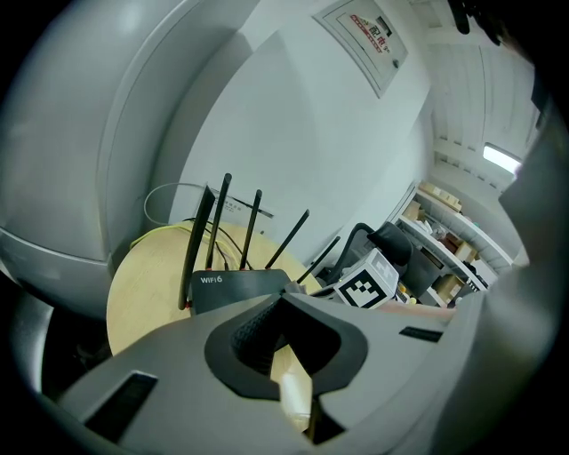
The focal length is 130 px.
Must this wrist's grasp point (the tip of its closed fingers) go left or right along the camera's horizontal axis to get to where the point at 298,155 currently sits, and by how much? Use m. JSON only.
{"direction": "right", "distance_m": 0.051}

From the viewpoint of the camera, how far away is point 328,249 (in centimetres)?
32.3

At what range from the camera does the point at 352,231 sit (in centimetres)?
82.7

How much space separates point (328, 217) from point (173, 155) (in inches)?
32.03

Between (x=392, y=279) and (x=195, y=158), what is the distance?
1.941 ft

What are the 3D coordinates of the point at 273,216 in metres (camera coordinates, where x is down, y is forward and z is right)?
(-0.039, 0.620, -0.047)

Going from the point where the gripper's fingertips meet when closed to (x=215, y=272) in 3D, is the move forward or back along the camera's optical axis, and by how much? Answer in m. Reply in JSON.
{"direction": "forward", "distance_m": 0.130}

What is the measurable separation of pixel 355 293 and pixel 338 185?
1.989ft

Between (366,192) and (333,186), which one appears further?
(366,192)

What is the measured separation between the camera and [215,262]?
1.028 feet

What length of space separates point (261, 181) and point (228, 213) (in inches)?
7.26

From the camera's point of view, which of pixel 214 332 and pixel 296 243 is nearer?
pixel 214 332

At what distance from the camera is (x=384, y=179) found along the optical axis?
1.068 metres

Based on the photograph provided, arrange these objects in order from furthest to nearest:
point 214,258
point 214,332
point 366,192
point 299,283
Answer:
point 366,192
point 299,283
point 214,258
point 214,332

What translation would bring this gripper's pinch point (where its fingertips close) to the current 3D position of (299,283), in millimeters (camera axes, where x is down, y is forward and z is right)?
(110, 246, 36)

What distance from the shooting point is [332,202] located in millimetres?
710

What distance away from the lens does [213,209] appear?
19.08 inches

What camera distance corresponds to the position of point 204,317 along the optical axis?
0.198 feet

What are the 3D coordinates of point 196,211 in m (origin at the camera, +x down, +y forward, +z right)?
(-0.053, 0.469, -0.341)

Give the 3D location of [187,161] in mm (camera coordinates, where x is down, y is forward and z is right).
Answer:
(-213, 368, -322)

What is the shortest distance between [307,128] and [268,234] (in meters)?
0.499

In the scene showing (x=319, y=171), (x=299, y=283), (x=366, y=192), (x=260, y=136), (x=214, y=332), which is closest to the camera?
(x=214, y=332)

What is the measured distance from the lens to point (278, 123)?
408mm

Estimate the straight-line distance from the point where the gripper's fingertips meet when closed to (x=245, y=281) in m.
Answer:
0.194

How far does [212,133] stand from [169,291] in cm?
44.9

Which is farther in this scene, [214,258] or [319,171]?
[319,171]

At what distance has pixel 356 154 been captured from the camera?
1.930ft
